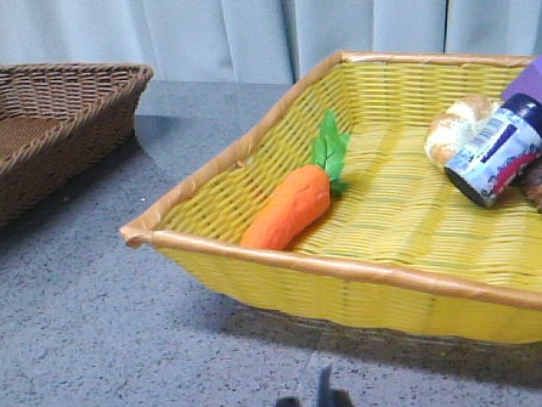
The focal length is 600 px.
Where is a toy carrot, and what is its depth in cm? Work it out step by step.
Pixel: (299, 201)
Edges: (286, 177), (328, 206)
Span in the image = √((328 − 286)² + (206 − 177)²) = 51 px
Real span ≈ 4.0 cm
Distance = focal length × real span ÷ span in the image = 600 × 4.0 ÷ 51 = 47.1 cm
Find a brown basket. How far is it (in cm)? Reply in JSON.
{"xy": [56, 134], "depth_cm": 51.7}
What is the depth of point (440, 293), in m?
0.291
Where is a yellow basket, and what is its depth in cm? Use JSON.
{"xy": [405, 255], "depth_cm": 42.8}
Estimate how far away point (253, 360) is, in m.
0.362
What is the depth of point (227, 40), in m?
0.793
